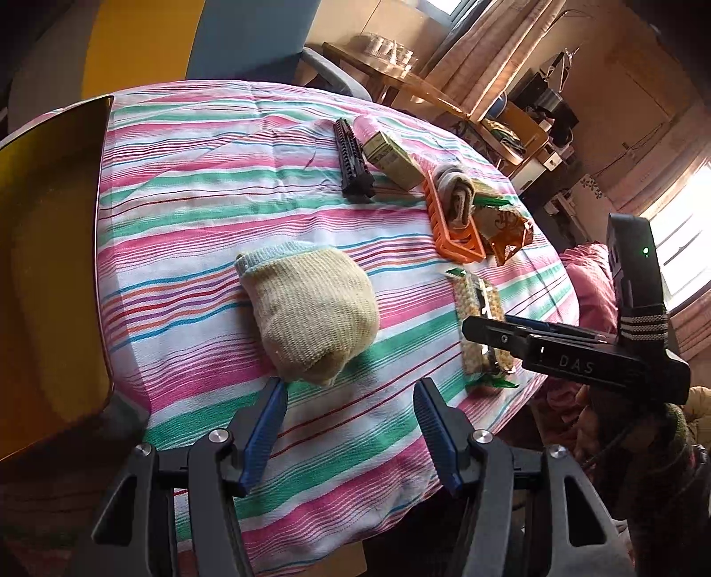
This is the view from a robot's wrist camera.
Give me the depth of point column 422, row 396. 10.5 cm
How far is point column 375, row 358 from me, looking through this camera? 16.0 cm
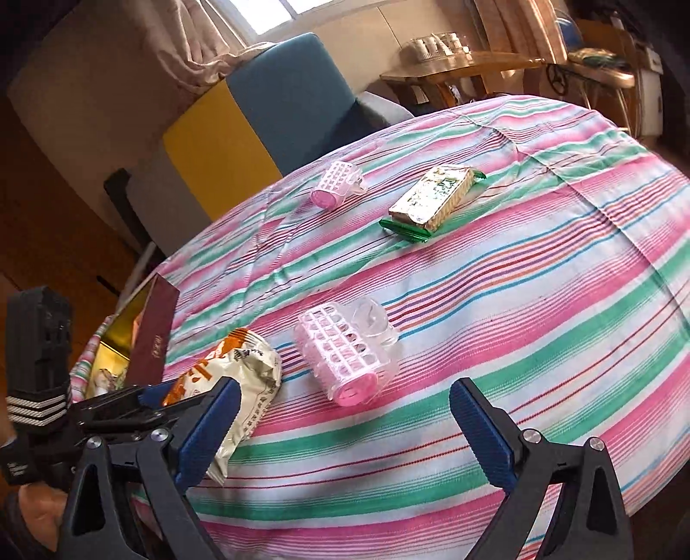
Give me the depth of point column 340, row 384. 12.9 cm
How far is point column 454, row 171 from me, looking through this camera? 20.9 cm
